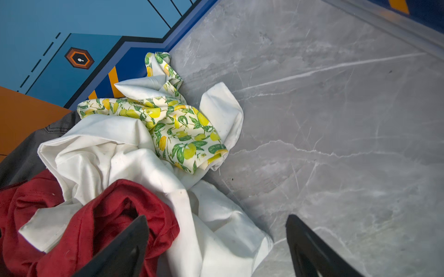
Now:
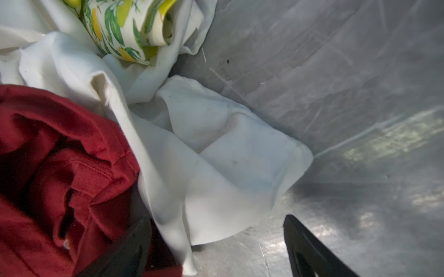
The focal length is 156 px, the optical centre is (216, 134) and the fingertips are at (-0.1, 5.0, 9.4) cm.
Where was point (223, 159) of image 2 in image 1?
[227, 238]
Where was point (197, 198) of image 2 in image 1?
[211, 262]
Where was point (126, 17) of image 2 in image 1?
[190, 157]
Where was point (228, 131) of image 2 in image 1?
[230, 221]
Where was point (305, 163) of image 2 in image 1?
[269, 247]
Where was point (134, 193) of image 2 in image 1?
[166, 255]
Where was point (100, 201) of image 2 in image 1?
[151, 257]
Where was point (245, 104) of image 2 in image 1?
[240, 205]
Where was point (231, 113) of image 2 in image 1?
[233, 211]
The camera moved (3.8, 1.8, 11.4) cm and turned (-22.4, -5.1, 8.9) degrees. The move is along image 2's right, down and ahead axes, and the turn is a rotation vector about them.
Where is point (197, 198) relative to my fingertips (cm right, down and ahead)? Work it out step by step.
In image 1: (211, 262)
Lens distortion: small, but non-square pixels can throw off triangulation
Depth ~ 9.8 cm
Right of the camera ~ -1.2 cm
Down from the camera ~ 3.8 cm
Offset = (right, down, depth) - fingertips = (-1.2, 3.8, 9.8) - (-0.1, 5.0, 9.4) = (-1.1, -1.2, 0.4) cm
Between the fingers? maybe
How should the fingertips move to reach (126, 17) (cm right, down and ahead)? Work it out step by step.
In image 1: (190, 157)
Lens distortion: small, but non-square pixels can throw off triangulation
Depth ~ 9.7 cm
Right of the camera ~ -5.6 cm
Down from the camera ~ -6.8 cm
Offset = (right, down, depth) - fingertips = (-5.6, -6.8, 9.7) - (-0.1, 5.0, 9.4) = (-5.5, -11.8, 0.3) cm
Between the fingers? no
